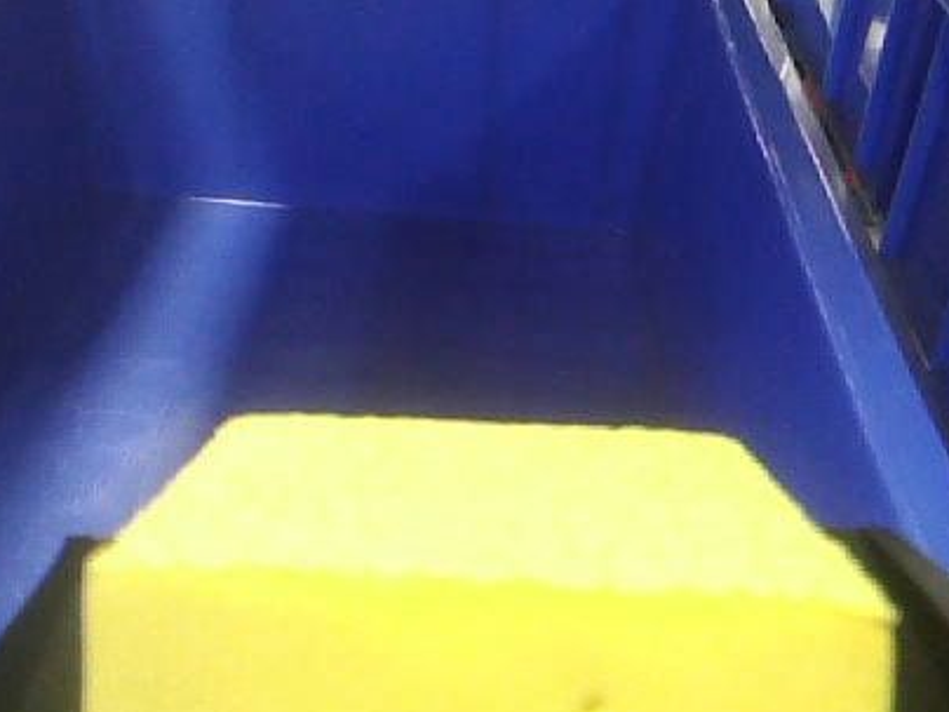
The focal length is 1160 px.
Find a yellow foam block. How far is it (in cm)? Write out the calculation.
Pixel: (407, 656)
Opposite edges: (85, 656), (891, 656)
Size in pixels = 891 - 85 = 806 px
Actual size: about 5.3 cm
Distance = focal length * actual size / size in pixels = 1160 * 5.3 / 806 = 7.6 cm
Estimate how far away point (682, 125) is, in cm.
54.9
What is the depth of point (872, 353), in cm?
30.2
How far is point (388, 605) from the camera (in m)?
0.07
